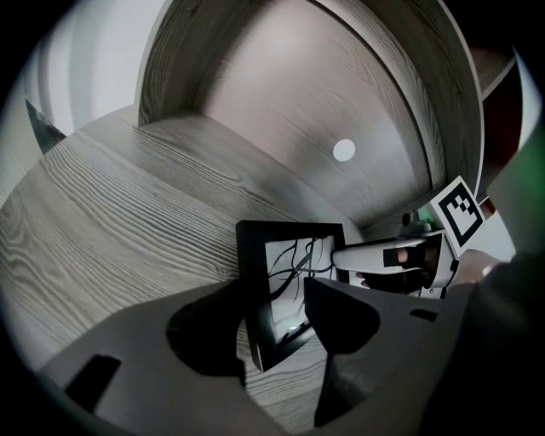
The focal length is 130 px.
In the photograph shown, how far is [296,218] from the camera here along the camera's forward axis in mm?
204

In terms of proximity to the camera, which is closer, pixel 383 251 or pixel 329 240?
pixel 383 251

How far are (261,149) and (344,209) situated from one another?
0.935 feet

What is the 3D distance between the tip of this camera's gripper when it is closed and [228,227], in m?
0.070

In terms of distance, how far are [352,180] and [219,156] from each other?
29.7 cm

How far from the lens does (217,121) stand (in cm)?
21.1

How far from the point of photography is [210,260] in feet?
0.326

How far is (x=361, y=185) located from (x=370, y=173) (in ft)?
0.124

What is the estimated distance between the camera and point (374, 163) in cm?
23.9

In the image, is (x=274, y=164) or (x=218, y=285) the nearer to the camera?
(x=218, y=285)

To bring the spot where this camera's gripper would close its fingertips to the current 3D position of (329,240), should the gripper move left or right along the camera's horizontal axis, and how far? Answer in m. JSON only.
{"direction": "right", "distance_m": 0.066}

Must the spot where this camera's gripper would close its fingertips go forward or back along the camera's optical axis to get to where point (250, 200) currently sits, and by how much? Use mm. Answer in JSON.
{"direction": "forward", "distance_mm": 52}

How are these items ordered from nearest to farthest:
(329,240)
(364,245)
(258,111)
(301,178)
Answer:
(364,245)
(329,240)
(258,111)
(301,178)

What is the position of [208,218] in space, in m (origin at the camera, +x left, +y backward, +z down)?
(0.062, -0.116, 0.000)

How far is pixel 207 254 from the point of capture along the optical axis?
100mm

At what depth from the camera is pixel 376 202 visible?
32.2cm

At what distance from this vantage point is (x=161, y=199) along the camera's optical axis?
0.094 m

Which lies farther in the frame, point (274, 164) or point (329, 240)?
point (274, 164)

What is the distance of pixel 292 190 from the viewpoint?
0.790ft

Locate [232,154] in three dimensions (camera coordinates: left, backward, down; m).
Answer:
(0.064, -0.187, -0.101)

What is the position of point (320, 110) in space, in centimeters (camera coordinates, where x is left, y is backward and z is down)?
(-8.5, -18.2, -19.3)

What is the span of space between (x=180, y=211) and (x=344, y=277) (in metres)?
0.210

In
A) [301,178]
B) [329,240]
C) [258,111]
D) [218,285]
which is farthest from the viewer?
[301,178]

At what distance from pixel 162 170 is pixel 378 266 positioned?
0.814 ft

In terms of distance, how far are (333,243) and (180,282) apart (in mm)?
174

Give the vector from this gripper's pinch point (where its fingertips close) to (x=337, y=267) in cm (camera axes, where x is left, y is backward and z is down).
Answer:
(-7.7, -4.3, 1.2)

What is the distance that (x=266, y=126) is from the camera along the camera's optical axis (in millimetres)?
216
